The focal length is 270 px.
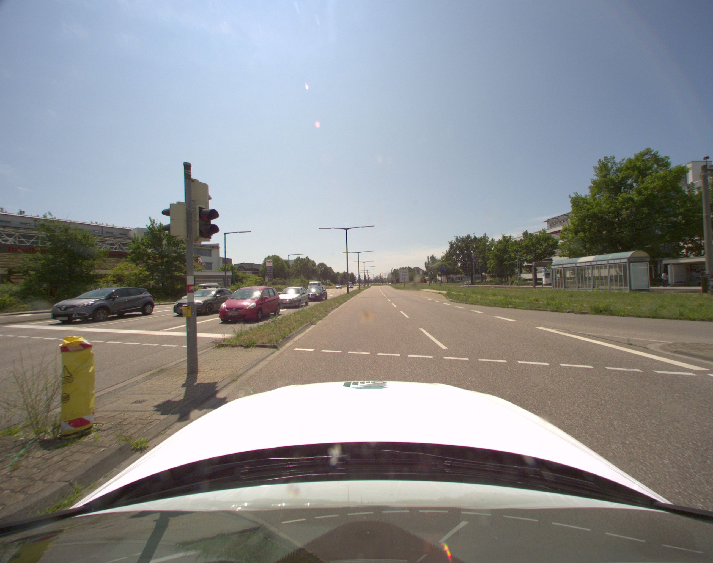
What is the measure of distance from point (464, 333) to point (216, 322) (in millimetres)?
9925

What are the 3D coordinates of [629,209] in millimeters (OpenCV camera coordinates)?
(28340, -7337, 28202)

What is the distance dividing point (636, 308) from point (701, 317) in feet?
5.99

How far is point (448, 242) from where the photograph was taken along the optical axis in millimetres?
73146

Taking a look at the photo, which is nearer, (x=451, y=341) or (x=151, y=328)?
(x=451, y=341)

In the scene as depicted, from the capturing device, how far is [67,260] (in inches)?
947

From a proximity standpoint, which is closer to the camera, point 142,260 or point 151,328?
point 151,328

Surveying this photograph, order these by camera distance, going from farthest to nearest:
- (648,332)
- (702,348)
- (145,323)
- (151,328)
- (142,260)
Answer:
1. (142,260)
2. (145,323)
3. (151,328)
4. (648,332)
5. (702,348)

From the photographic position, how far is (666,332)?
24.8 feet

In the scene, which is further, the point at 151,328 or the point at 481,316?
the point at 481,316

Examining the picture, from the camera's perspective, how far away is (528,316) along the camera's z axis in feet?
38.5

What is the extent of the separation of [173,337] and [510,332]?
10257mm

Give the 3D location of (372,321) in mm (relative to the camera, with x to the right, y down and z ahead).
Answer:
(455, 1687, 11053)

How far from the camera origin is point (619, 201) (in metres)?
29.5

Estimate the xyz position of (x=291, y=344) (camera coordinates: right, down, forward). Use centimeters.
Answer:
(-183, 165, 695)

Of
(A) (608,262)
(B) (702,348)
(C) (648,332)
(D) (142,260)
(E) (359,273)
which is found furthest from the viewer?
(E) (359,273)

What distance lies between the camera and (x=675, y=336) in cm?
696

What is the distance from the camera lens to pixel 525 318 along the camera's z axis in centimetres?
1117

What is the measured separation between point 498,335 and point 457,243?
6836cm

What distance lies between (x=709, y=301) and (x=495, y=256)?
45.6 meters

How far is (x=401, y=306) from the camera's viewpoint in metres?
18.6

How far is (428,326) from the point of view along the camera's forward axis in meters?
9.30

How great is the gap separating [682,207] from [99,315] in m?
52.5
